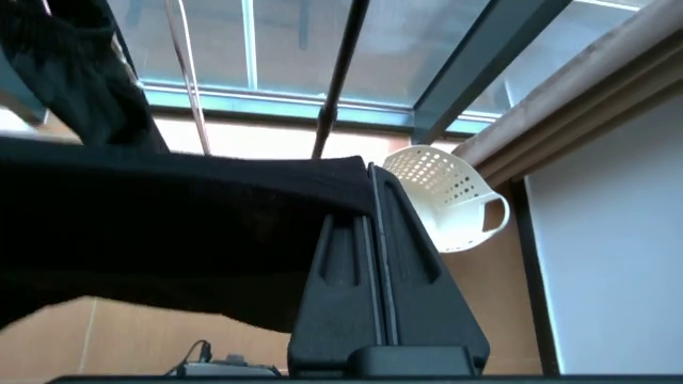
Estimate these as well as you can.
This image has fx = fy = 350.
depth at the surface at (660, 280): 949 millimeters
the surface at (557, 206) z distance from camera: 1298 millimeters
the surface at (529, 315) depth (from camera): 1390 millimeters
estimated depth of the surface at (538, 101): 1021 millimeters
the surface at (538, 101) to the surface at (392, 75) dist: 518 millimeters
the surface at (392, 75) depth from viewpoint: 1309 millimeters
camera-to-surface at (603, 324) distance: 1106 millimeters
